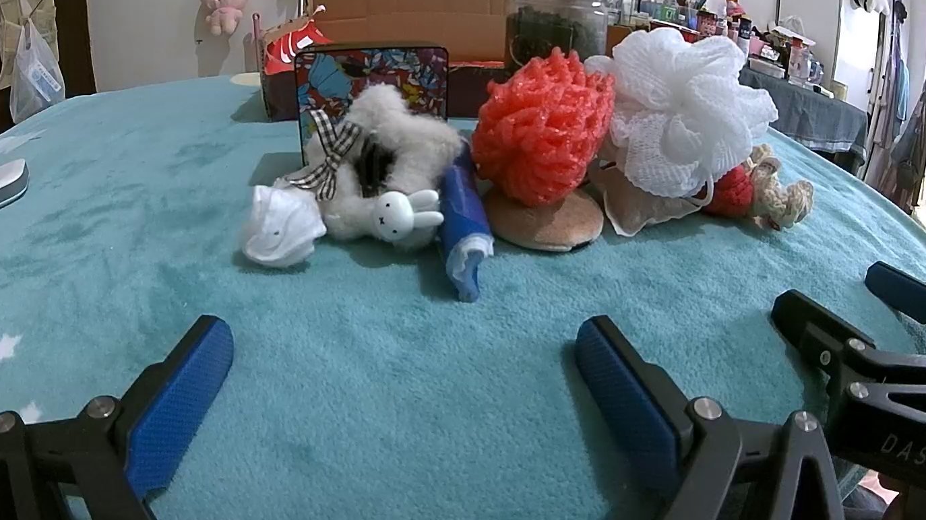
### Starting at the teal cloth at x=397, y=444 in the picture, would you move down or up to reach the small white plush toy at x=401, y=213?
up

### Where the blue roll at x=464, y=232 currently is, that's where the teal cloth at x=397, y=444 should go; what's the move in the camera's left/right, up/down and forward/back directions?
2.0 cm right, 4.6 cm up, 4.1 cm forward

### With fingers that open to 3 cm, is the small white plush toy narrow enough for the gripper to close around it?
yes

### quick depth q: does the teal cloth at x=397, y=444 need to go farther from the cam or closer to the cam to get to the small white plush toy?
farther

